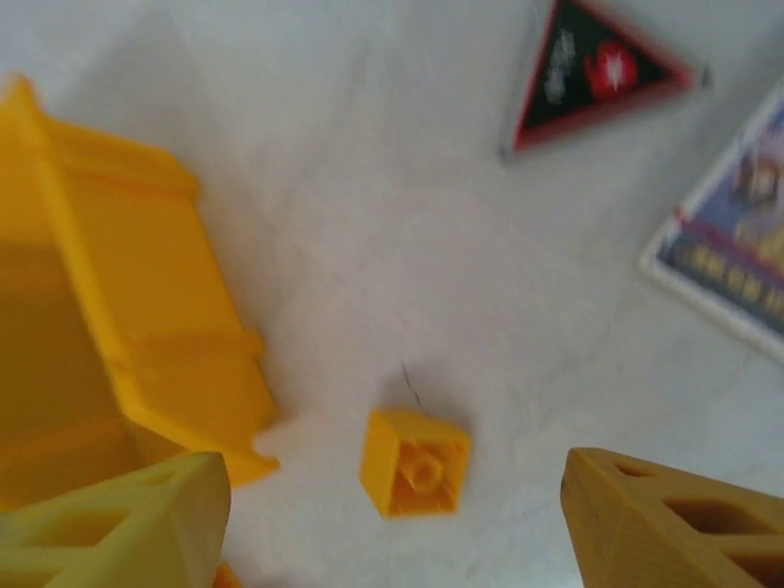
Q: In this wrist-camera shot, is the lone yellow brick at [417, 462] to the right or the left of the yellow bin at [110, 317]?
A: right
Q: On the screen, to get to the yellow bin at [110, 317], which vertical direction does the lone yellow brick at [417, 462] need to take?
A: up
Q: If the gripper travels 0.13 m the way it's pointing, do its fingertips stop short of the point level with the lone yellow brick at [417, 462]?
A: No
